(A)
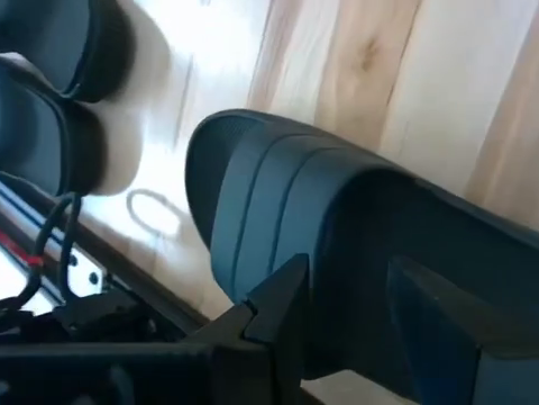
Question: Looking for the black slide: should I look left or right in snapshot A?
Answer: left

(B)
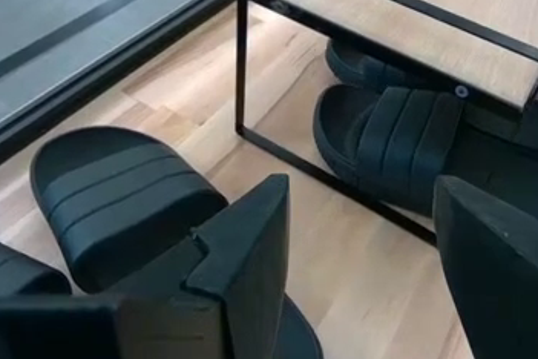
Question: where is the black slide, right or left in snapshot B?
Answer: right

